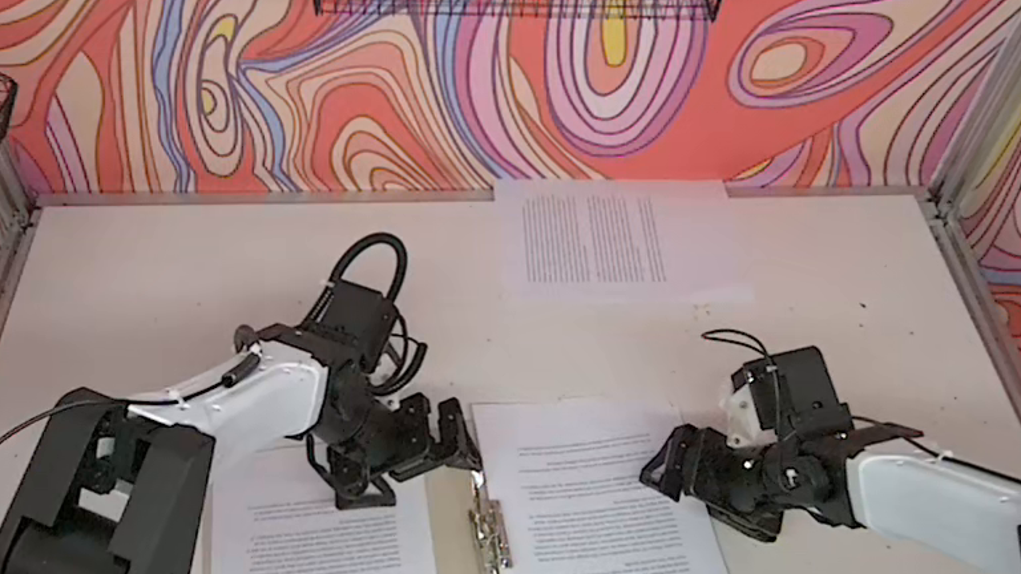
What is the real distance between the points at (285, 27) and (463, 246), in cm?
34.4
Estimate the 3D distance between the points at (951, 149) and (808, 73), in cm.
24.4
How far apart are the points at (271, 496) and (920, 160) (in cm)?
92.7
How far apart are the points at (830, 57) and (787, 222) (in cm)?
21.3
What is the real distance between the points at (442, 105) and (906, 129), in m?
0.584
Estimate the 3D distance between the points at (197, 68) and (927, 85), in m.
0.869
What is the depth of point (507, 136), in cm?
121.7
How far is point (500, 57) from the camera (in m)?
1.136
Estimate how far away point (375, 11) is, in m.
1.088
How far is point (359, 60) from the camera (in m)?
1.125
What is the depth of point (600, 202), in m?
1.242
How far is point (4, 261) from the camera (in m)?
1.227
